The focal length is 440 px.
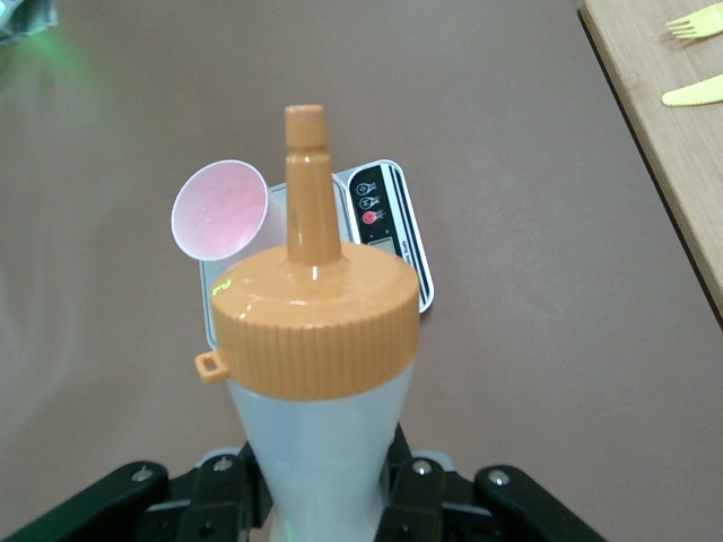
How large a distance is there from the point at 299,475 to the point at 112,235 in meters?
0.46

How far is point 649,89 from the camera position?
36.4cm

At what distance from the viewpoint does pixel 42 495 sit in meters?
0.42

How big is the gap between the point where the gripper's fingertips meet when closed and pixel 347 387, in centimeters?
8.1

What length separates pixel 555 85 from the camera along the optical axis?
0.40m

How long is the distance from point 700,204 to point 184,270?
459 millimetres

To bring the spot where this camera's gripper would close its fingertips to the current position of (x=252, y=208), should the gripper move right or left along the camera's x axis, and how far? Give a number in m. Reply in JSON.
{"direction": "left", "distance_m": 0.072}

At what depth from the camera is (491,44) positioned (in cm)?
43.0

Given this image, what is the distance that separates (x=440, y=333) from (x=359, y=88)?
0.27 meters

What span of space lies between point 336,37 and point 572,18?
239 millimetres

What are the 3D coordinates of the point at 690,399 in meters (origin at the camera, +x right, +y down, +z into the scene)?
(0.240, 0.093, 0.318)

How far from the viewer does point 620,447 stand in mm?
320

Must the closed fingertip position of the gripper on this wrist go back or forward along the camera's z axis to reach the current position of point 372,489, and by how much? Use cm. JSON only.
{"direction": "back", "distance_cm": 4.5}

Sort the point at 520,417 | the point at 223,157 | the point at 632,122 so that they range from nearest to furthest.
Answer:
the point at 520,417, the point at 632,122, the point at 223,157

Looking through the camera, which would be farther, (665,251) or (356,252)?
(665,251)

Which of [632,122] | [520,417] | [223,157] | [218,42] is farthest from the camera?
[218,42]

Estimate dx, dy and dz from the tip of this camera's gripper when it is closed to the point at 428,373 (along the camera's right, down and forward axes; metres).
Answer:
(0.065, 0.024, 0.202)

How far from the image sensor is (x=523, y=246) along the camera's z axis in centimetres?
37.3

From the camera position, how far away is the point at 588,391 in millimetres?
335

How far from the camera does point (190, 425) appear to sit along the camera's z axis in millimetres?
402

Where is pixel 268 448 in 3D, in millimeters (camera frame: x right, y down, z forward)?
(-24, 43, 107)

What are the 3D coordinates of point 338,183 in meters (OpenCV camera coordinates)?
(-0.024, -0.082, 0.399)

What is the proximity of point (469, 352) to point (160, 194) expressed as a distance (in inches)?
14.32

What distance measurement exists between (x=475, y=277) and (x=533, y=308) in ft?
0.18

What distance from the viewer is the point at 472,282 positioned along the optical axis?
1.232ft

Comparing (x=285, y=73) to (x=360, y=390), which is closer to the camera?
(x=360, y=390)

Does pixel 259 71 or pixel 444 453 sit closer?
pixel 444 453
